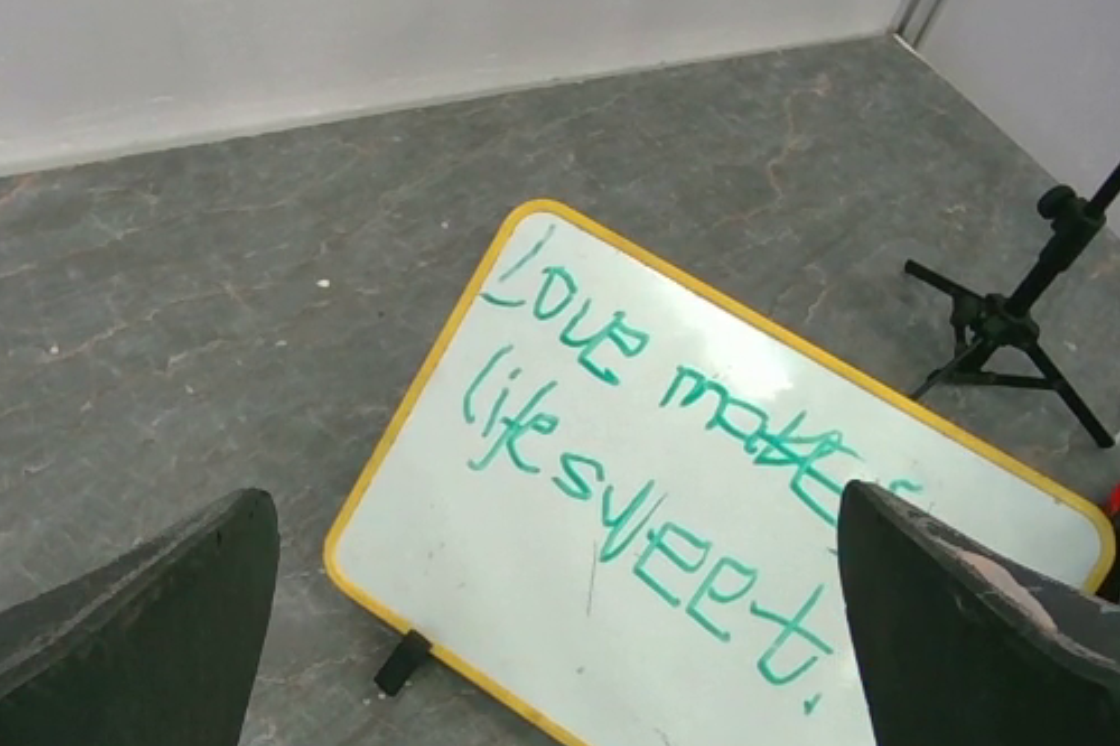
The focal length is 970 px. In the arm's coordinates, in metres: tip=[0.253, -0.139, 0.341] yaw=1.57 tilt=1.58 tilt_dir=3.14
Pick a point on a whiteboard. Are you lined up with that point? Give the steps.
Whiteboard: at (588, 520)
Where the gripper would land if it went straight down: below the picture
Offset right in the picture ≈ 0.056 m
Offset up in the picture ≈ 0.153 m
Picture right, in the arm's axes = (cos(yaw), sin(yaw)) = (cos(1.57), sin(1.57)) = (0.001, 1.000)
Picture up, in the arm's axes = (-sin(yaw), cos(yaw)) = (-1.000, 0.001)
Move = offset right · picture right + offset up · picture up = 0.056 · (0.001, 1.000) + 0.153 · (-1.000, 0.001) = (-0.153, 0.056) m
New position = tip + move = (0.253, -0.139) + (-0.153, 0.056) = (0.100, -0.083) m
Length of the move = √((-0.153)² + 0.056²) = 0.163 m
Lined up (within 0.02 m)? 0.163 ≥ 0.02, so no
